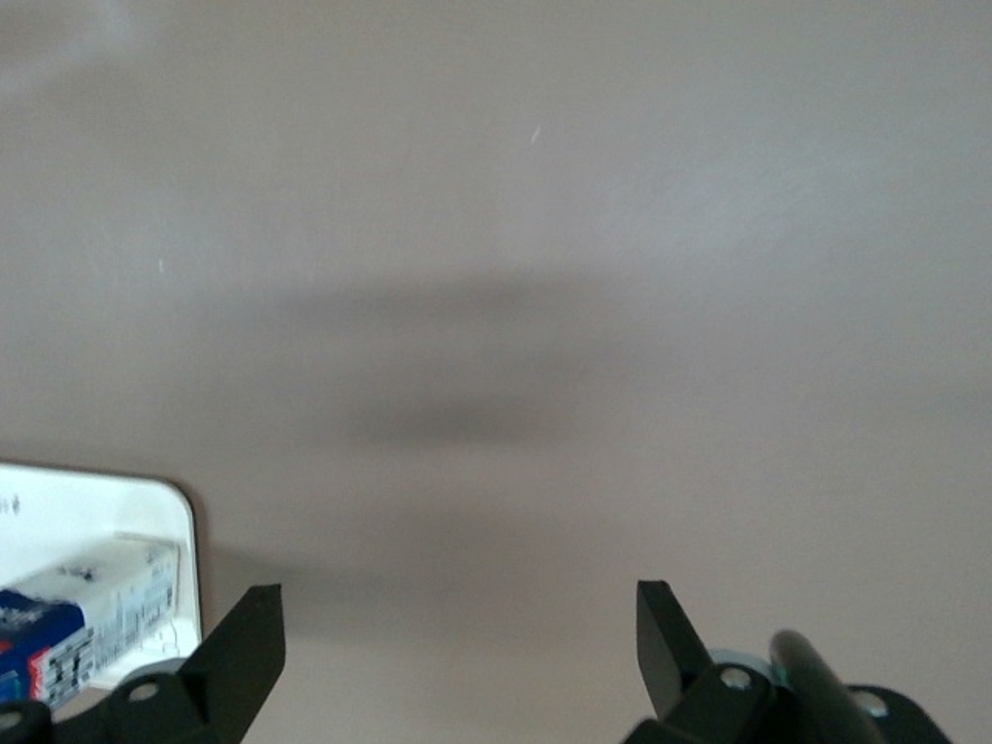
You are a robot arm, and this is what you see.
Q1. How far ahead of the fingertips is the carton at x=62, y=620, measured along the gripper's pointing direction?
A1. 9.8in.

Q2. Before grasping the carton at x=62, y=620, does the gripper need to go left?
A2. Yep.

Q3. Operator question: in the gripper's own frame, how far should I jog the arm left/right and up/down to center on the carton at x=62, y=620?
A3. 11.8in to the left and 5.7in down.

